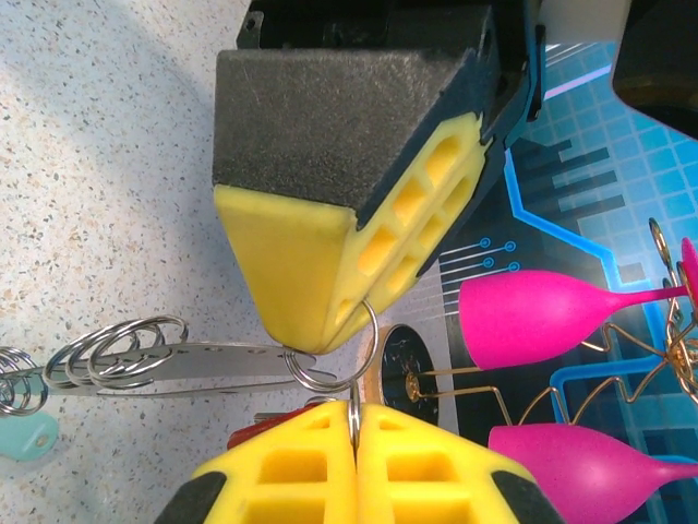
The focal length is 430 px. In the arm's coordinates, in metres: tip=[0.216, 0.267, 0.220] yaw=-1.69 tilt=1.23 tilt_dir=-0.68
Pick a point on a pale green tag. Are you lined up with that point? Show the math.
Pale green tag: pixel (24, 437)
Spot straight below the gripper: left of the image
Error right in the image ≈ 0.013 m
Error up in the image ≈ 0.010 m
Image right, in the arm's axes = (cos(yaw), sin(yaw)) = (cos(-1.69), sin(-1.69)) = (-0.119, -0.993)
Image up, in the arm's axes = (-sin(yaw), cos(yaw)) = (0.993, -0.119)
Move = error right × image right + error up × image up = 0.013 × (-0.119, -0.993) + 0.010 × (0.993, -0.119) = (0.008, -0.014) m
New position = tip + move = (0.216, 0.267) + (0.008, -0.014) = (0.224, 0.253) m
Distance to move = √(0.008² + (-0.014)²) = 0.016 m
Lined up (within 0.02 m)? 0.016 < 0.02, so yes
